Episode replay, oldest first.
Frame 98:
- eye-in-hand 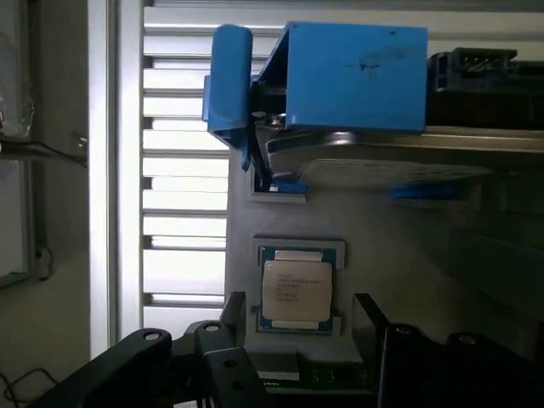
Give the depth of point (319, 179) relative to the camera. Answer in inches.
I'd say 6.6 inches.
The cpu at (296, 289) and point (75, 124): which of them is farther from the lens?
The more distant is point (75, 124).
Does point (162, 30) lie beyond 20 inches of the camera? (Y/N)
N
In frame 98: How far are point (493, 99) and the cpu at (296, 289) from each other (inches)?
Looks like 6.3 inches.
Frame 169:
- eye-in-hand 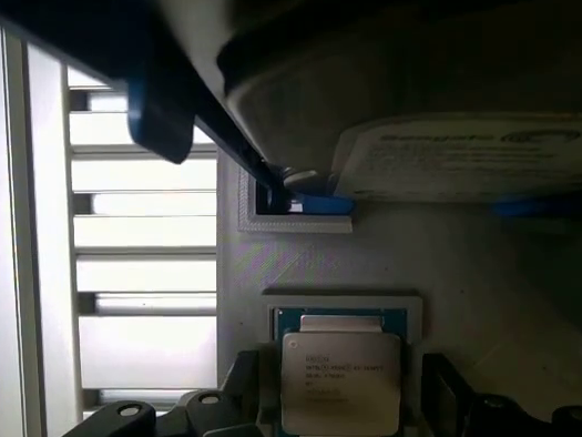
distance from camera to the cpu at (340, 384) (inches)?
It's 5.8 inches away.
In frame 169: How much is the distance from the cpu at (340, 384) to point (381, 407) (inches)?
0.6 inches or so.
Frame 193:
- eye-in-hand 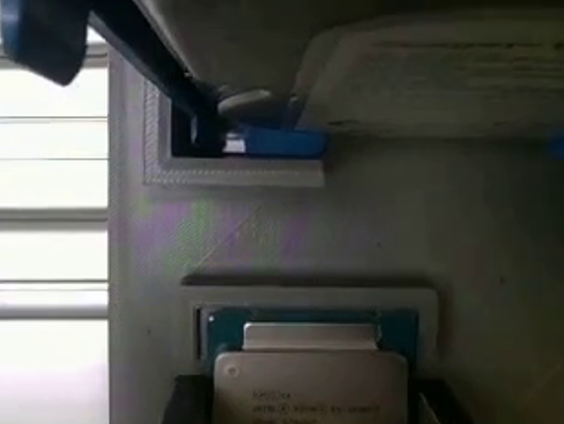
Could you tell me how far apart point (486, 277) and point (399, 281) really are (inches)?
Somewhere around 0.8 inches.
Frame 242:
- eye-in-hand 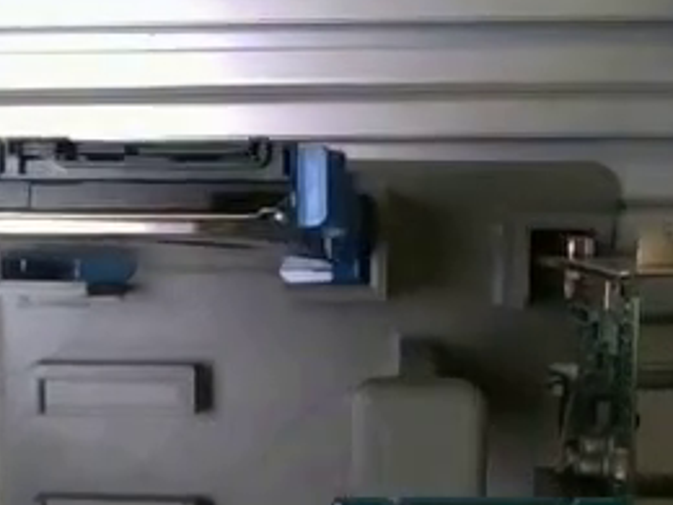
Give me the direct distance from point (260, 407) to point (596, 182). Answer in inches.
5.5 inches
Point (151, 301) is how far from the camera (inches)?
About 14.0 inches.
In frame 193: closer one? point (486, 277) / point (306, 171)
Point (306, 171) is closest.
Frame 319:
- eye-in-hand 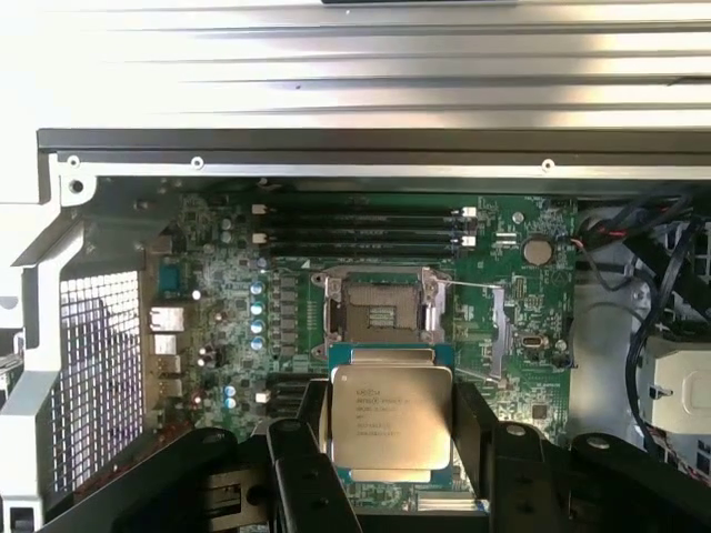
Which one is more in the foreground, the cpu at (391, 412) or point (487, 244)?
That would be the cpu at (391, 412).
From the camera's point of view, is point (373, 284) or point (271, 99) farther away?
It's point (373, 284).
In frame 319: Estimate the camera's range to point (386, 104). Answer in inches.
About 6.8 inches.
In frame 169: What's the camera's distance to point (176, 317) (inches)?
6.9 inches or so.
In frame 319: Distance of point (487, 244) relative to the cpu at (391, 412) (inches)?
They're about 8.6 inches apart.
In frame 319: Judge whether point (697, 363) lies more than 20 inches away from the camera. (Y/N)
N
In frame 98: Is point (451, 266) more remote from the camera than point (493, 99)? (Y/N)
Y
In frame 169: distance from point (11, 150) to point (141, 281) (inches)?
roughly 2.9 inches
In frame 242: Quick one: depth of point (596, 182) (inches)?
The depth is 13.8 inches.
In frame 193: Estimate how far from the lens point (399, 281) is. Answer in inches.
The depth is 6.7 inches.
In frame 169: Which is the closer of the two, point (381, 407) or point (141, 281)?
That would be point (381, 407).
